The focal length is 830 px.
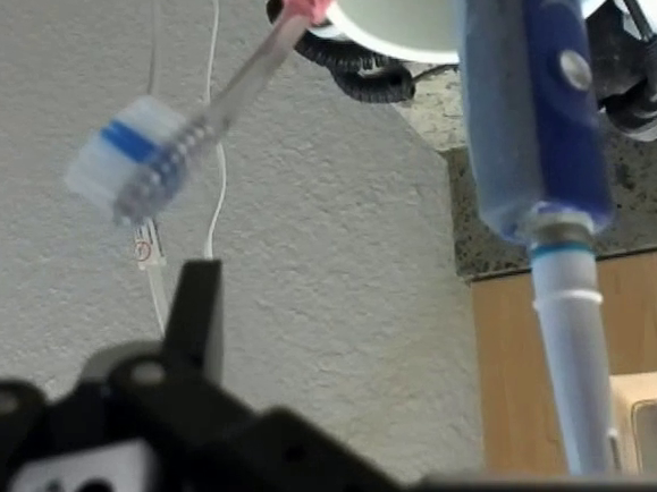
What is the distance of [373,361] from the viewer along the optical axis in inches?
18.69

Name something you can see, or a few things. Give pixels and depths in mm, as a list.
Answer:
- blue-and-grey electric toothbrush (537, 69): 169 mm

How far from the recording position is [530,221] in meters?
0.162

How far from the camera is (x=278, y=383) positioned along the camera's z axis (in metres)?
0.499

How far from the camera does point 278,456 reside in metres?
0.092

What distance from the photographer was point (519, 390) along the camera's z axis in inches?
16.29

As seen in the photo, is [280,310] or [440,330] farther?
[280,310]

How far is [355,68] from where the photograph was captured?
37.6cm

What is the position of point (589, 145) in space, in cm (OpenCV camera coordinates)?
(5.0, -2.0, 16.3)

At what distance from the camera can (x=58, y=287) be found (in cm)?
62.2

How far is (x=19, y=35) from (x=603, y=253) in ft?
1.914

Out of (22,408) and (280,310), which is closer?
(22,408)

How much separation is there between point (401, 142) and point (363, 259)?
7.7 centimetres

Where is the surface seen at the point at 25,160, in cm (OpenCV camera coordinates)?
(-25.8, -7.3, 69.2)

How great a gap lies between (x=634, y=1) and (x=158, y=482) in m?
0.263

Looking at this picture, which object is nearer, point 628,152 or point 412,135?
point 628,152

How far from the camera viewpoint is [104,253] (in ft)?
2.000

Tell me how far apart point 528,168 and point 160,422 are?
9.0 cm
